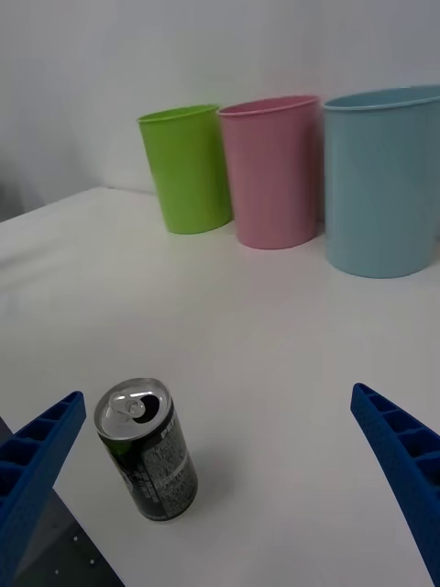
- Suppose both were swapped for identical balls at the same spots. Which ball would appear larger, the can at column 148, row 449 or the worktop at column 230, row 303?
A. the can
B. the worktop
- A
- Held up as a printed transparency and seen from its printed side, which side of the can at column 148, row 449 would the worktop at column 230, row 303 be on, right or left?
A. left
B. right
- B
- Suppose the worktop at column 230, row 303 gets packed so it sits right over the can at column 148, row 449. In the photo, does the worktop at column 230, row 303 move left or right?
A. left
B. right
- A
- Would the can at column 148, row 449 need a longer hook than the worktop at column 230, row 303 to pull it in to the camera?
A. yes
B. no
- B
